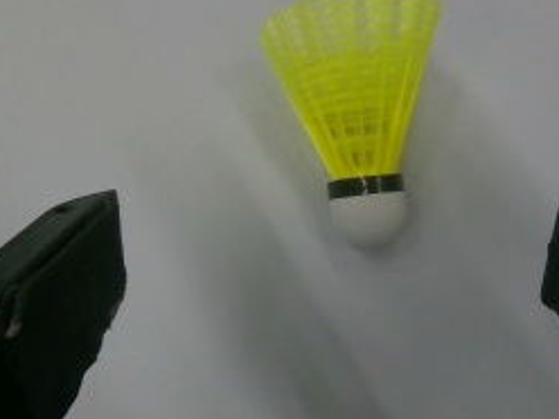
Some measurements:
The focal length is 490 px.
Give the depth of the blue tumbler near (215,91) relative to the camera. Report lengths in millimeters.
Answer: I'd need a view that shows the blue tumbler, and this one doesn't.
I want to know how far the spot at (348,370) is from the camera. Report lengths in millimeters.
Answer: Approx. 170 millimeters.
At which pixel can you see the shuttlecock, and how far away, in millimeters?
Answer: (364,116), 158 millimeters
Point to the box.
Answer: The camera can't see the box from here.
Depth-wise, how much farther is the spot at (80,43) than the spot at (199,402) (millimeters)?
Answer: Approx. 38 millimeters.
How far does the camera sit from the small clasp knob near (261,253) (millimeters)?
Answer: I don't see any small clasp knob in this image.
